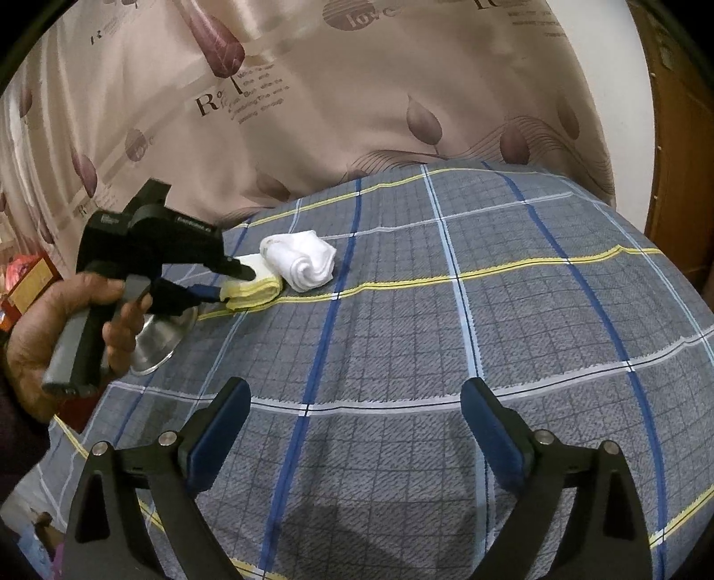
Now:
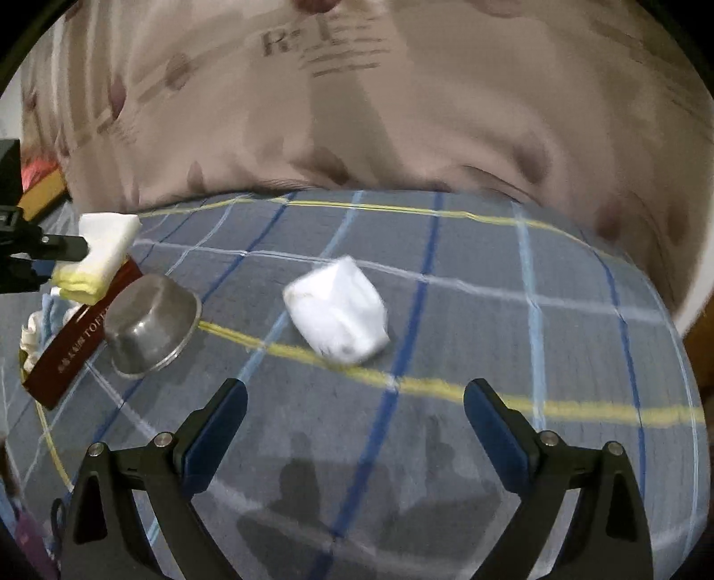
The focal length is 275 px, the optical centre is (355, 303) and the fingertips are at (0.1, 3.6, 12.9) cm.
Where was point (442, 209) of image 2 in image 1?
[362, 189]
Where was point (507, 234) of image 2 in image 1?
[415, 186]
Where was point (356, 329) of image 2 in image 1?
[313, 259]
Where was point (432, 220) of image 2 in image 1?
[356, 199]
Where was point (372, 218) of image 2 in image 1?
[312, 214]
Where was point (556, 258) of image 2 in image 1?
[459, 187]
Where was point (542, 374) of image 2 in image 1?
[454, 258]
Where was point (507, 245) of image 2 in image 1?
[416, 193]
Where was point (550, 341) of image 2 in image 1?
[459, 238]
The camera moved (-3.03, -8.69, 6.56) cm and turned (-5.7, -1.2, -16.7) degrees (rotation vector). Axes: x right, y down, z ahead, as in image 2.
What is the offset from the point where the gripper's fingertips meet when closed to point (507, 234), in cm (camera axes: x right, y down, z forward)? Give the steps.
Match in image 1: (415, 186)
Lens distortion: noticeable, but triangulation still works here
Without the rotation = (415, 186) rotated by (5.7, 1.2, 16.7) degrees = (461, 176)
Parallax in y = 176 - 234 = -58 px
Pixels from centre = 176 - 303 = -127 px
Depth = (focal length · move down - pixels from centre · move ahead) / parallax = (275 · (-8.69) - (-127) · 6.56) / (-58) = (-2389.75 - (-833.12)) / (-58) = -1556.63 / (-58) = 26.8 cm
Right of the camera ≈ 17.0 cm
Down from the camera ≈ -7.8 cm
From the fingertips = (right, down, depth) - fingertips = (17.0, -7.8, 26.8) - (0.1, 3.6, 12.9) = (16.9, -11.4, 13.9) cm
Would the fingertips close on that exact spot? no
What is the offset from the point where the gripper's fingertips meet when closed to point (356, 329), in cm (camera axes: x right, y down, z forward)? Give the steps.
Match in image 1: (313, 259)
Lens distortion: small
Without the rotation = (313, 259) rotated by (5.7, 1.2, 16.7) degrees = (337, 221)
Parallax in y = 221 - 329 = -108 px
Pixels from centre = 221 - 303 = -82 px
Depth = (focal length · move down - pixels from centre · move ahead) / parallax = (275 · (-8.69) - (-82) · 6.56) / (-108) = (-2389.75 - (-537.92)) / (-108) = -1851.83 / (-108) = 17.1 cm
Right of the camera = (x - centre x) · depth / focal length = (356 - 355) · 17.1 / 275 = 0.1 cm
Down from the camera = (y - centre y) · depth / focal length = (329 - 303) · 17.1 / 275 = 1.6 cm
From the fingertips = (right, down, depth) - fingertips = (0.1, 1.6, 17.1) - (0.1, 3.6, 12.9) = (0.0, -2.0, 4.2) cm
Would the fingertips close on that exact spot? no
